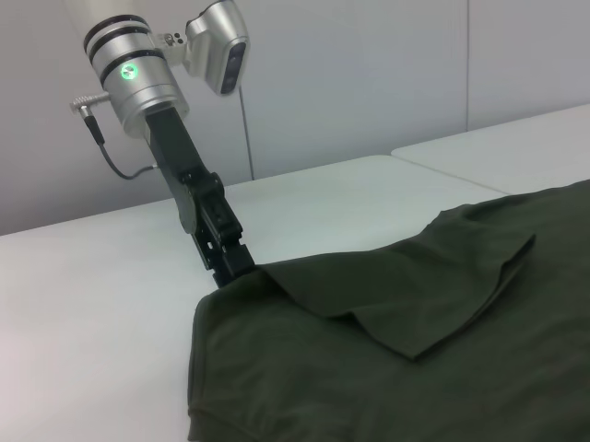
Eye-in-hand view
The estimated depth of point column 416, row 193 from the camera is 68.4 cm.
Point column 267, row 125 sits 86.2 cm from the camera.
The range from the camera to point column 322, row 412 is 32.3 cm.
